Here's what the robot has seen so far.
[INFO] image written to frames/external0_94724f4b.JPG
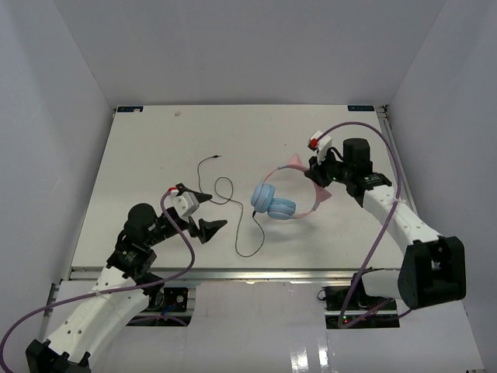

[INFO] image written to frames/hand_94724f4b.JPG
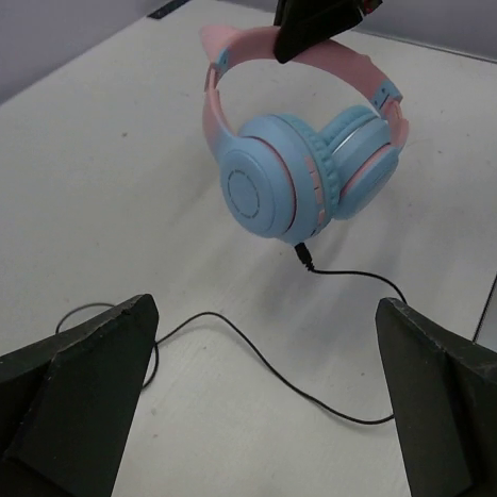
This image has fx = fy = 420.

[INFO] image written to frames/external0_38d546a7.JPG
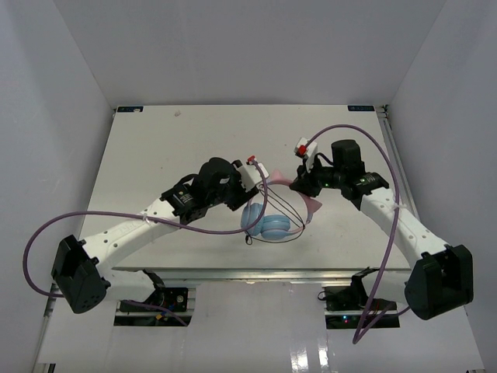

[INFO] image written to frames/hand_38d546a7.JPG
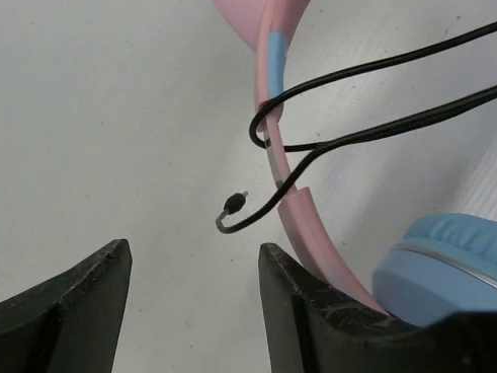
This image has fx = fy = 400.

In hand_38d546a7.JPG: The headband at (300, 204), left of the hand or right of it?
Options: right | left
right
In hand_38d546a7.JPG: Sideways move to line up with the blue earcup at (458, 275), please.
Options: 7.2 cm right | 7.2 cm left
7.2 cm right
